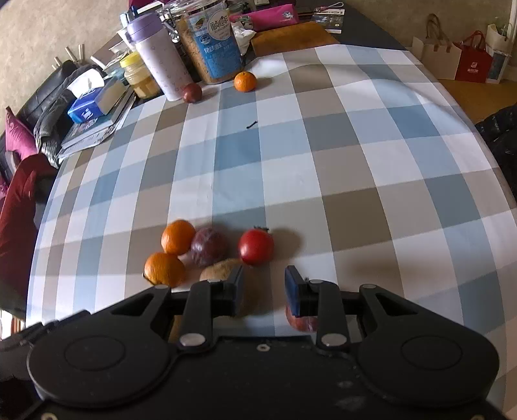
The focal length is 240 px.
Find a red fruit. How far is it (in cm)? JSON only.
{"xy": [256, 246], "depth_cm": 22.0}
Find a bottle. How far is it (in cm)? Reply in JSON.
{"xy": [158, 61], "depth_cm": 33.7}
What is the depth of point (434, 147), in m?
0.251
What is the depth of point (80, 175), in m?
0.407
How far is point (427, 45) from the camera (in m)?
1.068
